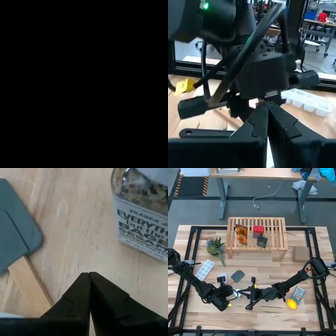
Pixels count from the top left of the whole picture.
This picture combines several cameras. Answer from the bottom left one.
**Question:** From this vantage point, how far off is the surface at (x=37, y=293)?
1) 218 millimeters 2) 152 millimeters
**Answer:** 2

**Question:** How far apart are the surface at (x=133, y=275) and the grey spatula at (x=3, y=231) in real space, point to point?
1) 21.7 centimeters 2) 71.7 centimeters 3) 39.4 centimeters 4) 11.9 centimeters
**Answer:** 4

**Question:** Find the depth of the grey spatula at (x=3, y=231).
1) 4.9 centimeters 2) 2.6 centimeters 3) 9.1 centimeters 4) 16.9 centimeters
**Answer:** 4

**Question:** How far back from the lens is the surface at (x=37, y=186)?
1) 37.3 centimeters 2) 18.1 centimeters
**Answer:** 2

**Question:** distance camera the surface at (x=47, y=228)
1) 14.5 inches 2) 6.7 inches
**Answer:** 2

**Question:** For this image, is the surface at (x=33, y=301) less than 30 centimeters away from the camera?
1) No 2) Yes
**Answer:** 2

